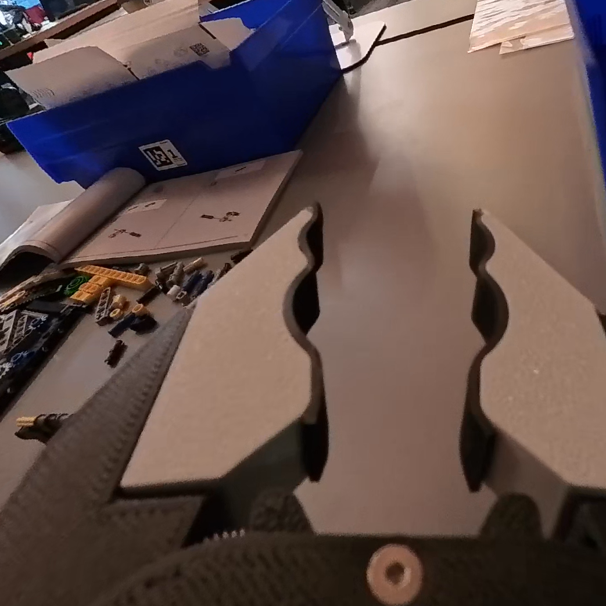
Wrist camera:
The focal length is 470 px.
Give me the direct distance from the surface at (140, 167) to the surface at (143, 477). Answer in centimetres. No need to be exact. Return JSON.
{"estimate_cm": 49}
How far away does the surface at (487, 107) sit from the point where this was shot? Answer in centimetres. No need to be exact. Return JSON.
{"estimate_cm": 34}
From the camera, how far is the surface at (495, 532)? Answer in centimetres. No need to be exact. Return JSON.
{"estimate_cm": 6}
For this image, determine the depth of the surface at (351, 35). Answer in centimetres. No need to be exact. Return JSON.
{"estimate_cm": 61}
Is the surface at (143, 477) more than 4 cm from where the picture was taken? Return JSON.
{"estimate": true}
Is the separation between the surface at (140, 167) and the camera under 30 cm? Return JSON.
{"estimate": false}
